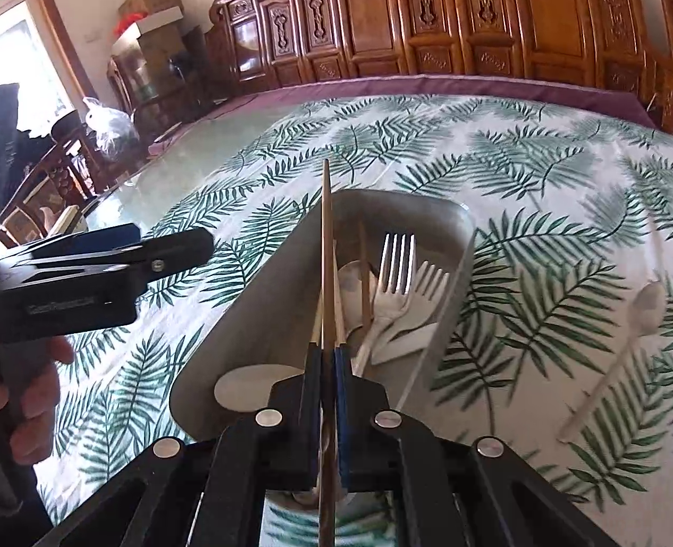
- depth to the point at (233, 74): 59.0 in
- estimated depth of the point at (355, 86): 40.7 in
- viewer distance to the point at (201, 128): 31.3 in
